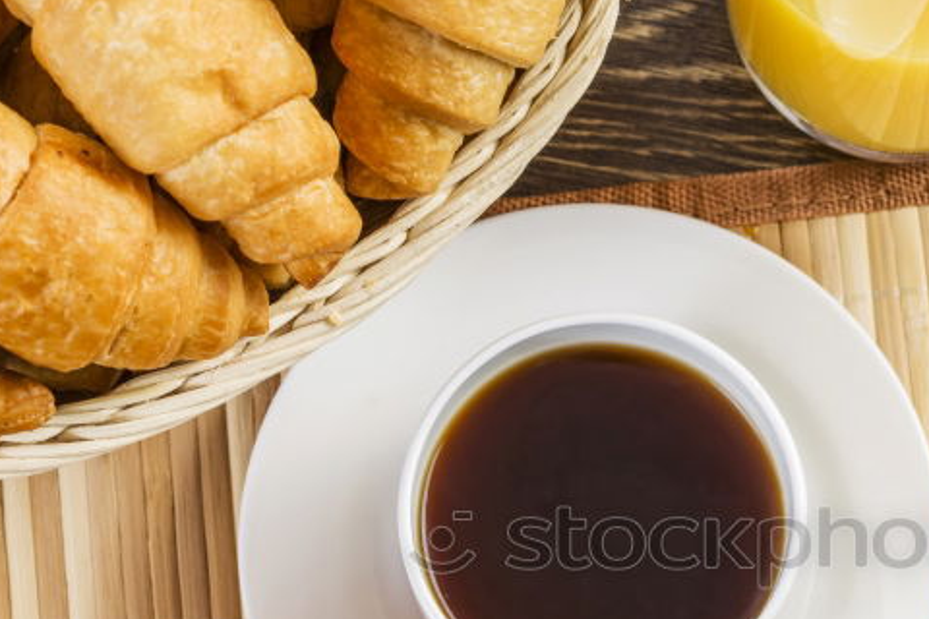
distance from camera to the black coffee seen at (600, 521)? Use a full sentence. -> Measured from the camera, the black coffee seen at (600, 521) is 48.7 centimeters away.
